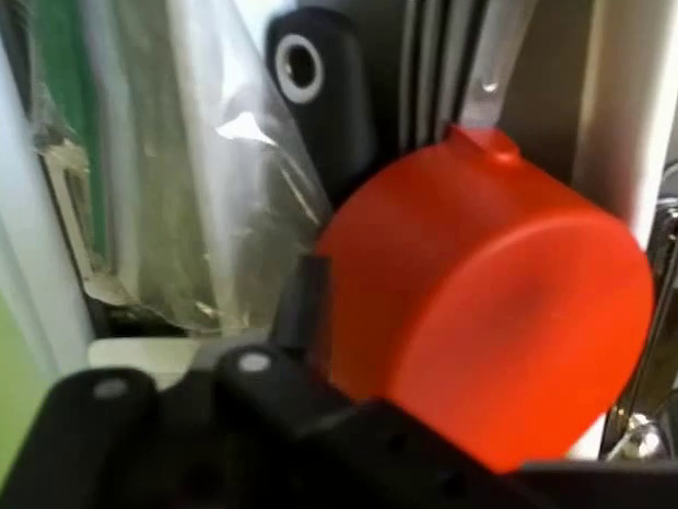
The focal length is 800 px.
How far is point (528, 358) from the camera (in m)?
0.202
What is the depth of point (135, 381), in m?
0.110
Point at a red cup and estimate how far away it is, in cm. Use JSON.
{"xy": [489, 275], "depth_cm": 18.4}
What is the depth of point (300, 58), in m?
0.215
